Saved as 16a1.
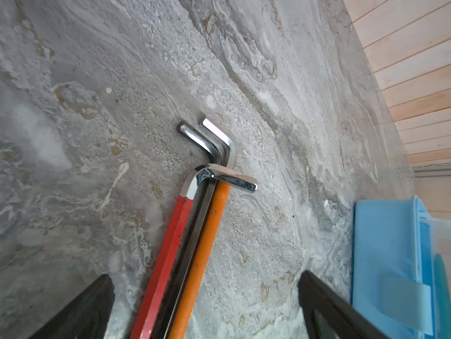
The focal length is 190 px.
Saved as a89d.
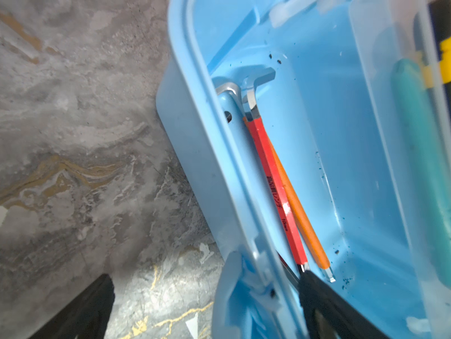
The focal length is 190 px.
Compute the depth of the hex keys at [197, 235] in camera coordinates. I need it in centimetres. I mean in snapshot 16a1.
13.2 cm
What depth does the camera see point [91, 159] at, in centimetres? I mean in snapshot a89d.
10.4 cm
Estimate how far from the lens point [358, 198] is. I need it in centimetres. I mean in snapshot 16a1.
36.9 cm
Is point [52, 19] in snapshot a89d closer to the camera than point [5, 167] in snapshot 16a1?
no
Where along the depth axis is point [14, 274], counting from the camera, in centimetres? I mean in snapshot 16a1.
7.5 cm
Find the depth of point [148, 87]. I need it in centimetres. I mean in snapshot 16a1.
12.4 cm
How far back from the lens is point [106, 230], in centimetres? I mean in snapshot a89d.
10.7 cm
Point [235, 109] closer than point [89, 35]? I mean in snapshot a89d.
no
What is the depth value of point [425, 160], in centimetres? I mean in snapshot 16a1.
75.4 cm
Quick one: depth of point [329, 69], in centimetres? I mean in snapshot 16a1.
32.6 cm
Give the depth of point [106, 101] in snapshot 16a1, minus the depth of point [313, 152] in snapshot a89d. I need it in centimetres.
-9.7 cm
